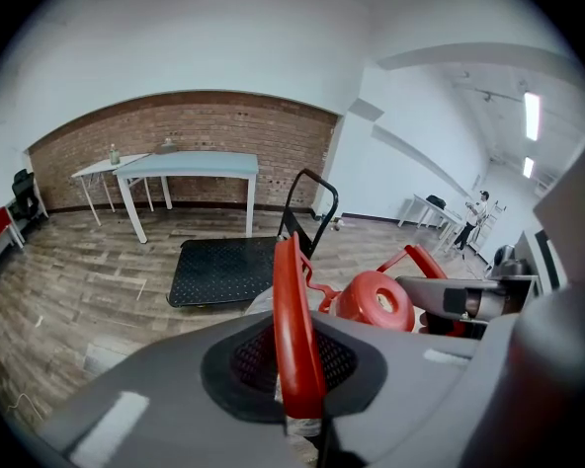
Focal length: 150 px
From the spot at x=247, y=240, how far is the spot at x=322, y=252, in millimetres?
824 mm.
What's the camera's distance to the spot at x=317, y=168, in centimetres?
191.6 cm.
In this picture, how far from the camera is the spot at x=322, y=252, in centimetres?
162.0 cm.
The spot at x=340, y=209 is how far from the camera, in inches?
84.2 in.
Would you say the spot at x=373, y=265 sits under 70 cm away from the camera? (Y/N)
N.
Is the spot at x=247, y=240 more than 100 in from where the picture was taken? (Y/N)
N.
